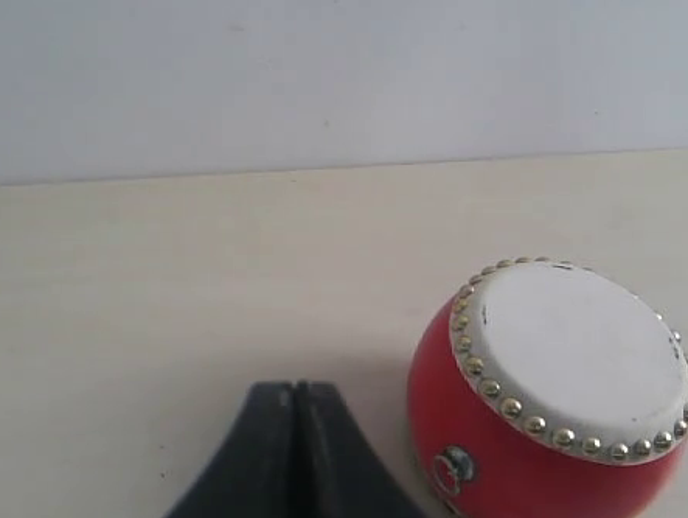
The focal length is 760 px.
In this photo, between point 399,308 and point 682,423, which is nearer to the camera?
point 682,423

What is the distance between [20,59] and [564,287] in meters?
0.380

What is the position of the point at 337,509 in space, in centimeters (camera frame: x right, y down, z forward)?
(-0.1, 2.6, 8.2)

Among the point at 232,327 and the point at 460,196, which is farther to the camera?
the point at 460,196

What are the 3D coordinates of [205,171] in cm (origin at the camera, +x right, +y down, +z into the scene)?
(-11.4, -7.2, 62.3)

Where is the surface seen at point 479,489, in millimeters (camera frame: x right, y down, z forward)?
(67, 115, 394)

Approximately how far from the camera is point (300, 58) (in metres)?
0.576

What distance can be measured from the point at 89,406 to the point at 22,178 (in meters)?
0.220

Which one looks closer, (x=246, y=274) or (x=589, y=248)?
(x=246, y=274)

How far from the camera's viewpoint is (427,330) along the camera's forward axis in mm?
444

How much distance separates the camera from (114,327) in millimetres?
488

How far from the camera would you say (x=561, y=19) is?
0.633m

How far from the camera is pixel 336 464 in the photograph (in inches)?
3.58

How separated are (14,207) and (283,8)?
0.803ft

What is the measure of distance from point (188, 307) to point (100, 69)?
181 mm

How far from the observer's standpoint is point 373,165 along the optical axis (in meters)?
0.678

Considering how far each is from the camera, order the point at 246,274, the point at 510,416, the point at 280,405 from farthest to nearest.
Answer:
the point at 246,274 → the point at 510,416 → the point at 280,405

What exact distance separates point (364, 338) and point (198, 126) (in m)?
0.214

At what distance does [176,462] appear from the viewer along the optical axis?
16.77 inches

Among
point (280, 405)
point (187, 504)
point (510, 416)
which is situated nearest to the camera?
point (187, 504)

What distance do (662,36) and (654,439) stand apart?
436mm

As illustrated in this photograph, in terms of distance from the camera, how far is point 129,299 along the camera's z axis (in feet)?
1.664

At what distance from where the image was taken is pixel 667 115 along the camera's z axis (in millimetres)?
758
